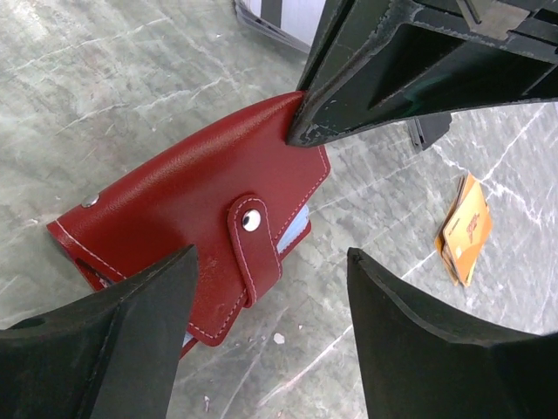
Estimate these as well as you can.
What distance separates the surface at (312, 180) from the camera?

About 185 millimetres.

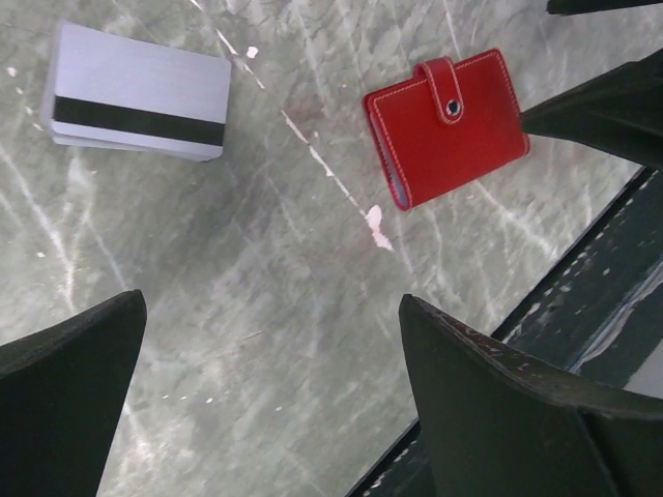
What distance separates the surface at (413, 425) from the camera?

About 319 millimetres.

